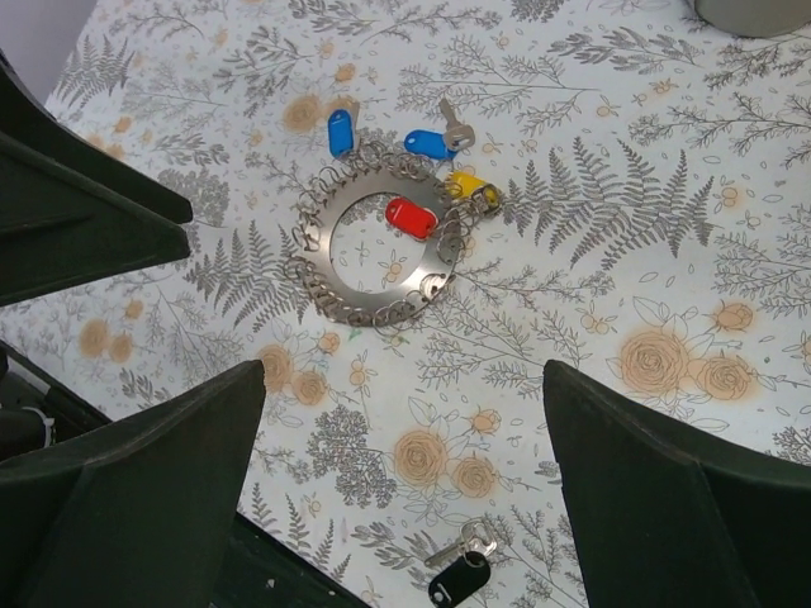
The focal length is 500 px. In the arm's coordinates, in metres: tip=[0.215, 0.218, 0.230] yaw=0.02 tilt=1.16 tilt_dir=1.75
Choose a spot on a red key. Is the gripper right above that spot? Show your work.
Red key: at (407, 215)
Where the gripper would land: (512, 412)
Gap right in the picture ≈ -0.073 m
Gap up in the picture ≈ 0.154 m
Picture right, in the arm's axes = (cos(yaw), sin(yaw)) = (cos(0.02), sin(0.02)) = (1.000, 0.020)
Picture up, in the arm's axes = (-sin(yaw), cos(yaw)) = (-0.020, 1.000)
Move = gap right × picture right + gap up × picture up = -0.073 × (1.000, 0.020) + 0.154 × (-0.020, 1.000) = (-0.076, 0.153) m
Goal = tip + move = (0.215, 0.218) + (-0.076, 0.153) = (0.139, 0.371) m
Distance to move = √((-0.076)² + 0.153²) = 0.171 m
Lined up (within 0.02 m)? 0.171 ≥ 0.02, so no
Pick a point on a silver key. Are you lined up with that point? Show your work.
Silver key: at (458, 138)
Where the gripper would land: (512, 412)
Gap right in the picture ≈ -0.031 m
Gap up in the picture ≈ 0.217 m
Picture right, in the arm's axes = (cos(yaw), sin(yaw)) = (cos(0.02), sin(0.02)) = (1.000, 0.020)
Picture up, in the arm's axes = (-sin(yaw), cos(yaw)) = (-0.020, 1.000)
Move = gap right × picture right + gap up × picture up = -0.031 × (1.000, 0.020) + 0.217 × (-0.020, 1.000) = (-0.035, 0.216) m
Goal = tip + move = (0.215, 0.218) + (-0.035, 0.216) = (0.180, 0.434) m
Distance to move = √((-0.035)² + 0.216²) = 0.219 m
Lined up (within 0.02 m)? 0.219 ≥ 0.02, so no
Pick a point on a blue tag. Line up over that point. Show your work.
Blue tag: at (421, 142)
Where the gripper would land: (512, 412)
Gap right in the picture ≈ -0.061 m
Gap up in the picture ≈ 0.219 m
Picture right, in the arm's axes = (cos(yaw), sin(yaw)) = (cos(0.02), sin(0.02)) = (1.000, 0.020)
Picture up, in the arm's axes = (-sin(yaw), cos(yaw)) = (-0.020, 1.000)
Move = gap right × picture right + gap up × picture up = -0.061 × (1.000, 0.020) + 0.219 × (-0.020, 1.000) = (-0.065, 0.218) m
Goal = tip + move = (0.215, 0.218) + (-0.065, 0.218) = (0.150, 0.436) m
Distance to move = √((-0.065)² + 0.218²) = 0.227 m
Already lined up (within 0.02 m)? 0.227 ≥ 0.02, so no
